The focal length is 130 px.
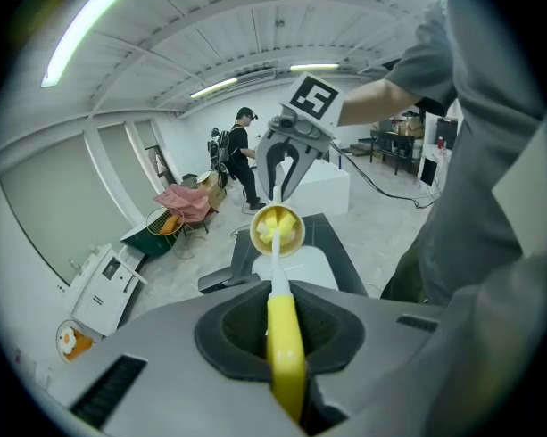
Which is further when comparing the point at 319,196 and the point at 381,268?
the point at 319,196

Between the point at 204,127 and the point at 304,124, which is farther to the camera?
the point at 204,127

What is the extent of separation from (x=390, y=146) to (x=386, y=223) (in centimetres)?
273.8

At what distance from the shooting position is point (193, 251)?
74.25 inches

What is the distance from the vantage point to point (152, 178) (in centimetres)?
240.9

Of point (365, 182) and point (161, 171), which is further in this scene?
point (161, 171)

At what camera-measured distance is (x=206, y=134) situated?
3814 mm

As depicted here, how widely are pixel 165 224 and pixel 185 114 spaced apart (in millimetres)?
3857

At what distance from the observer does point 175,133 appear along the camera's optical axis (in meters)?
3.06

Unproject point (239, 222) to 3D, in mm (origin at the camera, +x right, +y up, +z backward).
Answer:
(-575, -68, -2239)

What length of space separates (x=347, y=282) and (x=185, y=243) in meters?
2.45

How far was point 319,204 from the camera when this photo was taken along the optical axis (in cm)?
169.2

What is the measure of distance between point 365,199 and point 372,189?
0.42 meters

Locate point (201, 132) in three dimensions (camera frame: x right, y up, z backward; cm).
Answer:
(-244.8, 290.3, -374.9)

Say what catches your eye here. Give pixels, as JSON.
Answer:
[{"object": "long-stemmed brush", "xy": [286, 350]}]

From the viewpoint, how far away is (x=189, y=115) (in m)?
3.36

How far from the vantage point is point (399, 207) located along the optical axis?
64.05 inches

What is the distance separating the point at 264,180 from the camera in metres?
0.21
